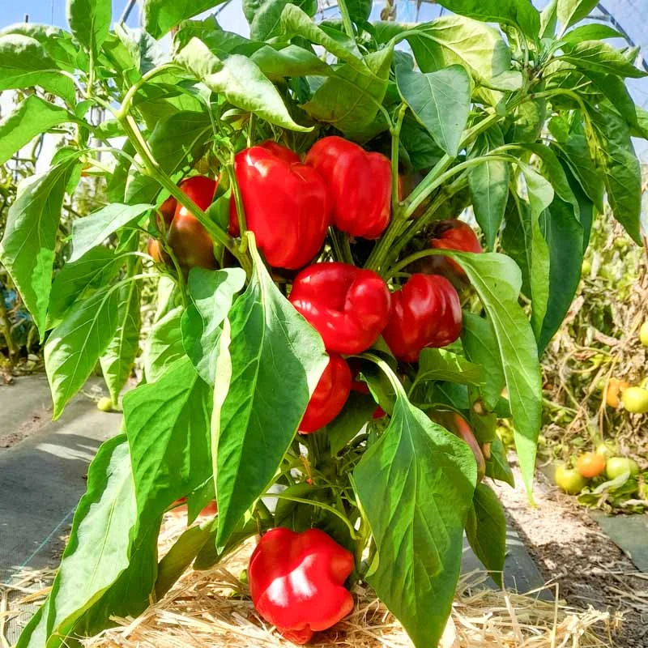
The camera depth at the green leaf seen at column 260, row 392 is sixty-seven centimetres.
Lengthwise, the green leaf seen at column 260, row 392 comes in at around twenty-one centimetres.
From the ripe red pepper seen at column 281, row 205 to the green leaf seen at column 260, row 392 it is sixteen centimetres.
Measured from the camera, the ripe red pepper seen at column 281, row 205 is seventy-five centimetres away.
